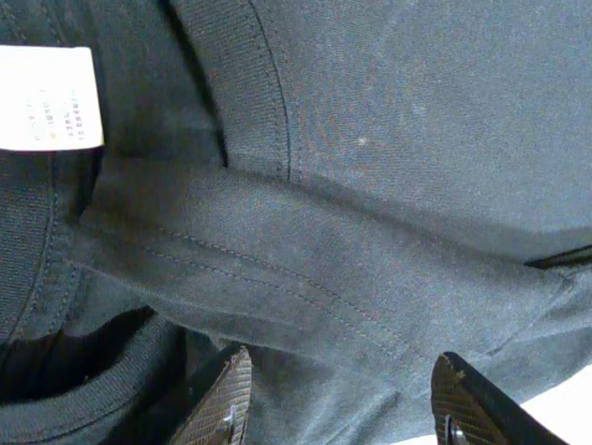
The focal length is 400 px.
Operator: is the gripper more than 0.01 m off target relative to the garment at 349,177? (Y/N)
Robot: Y.
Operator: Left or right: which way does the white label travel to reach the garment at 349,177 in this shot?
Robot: Right.
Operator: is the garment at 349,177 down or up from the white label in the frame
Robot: Down.
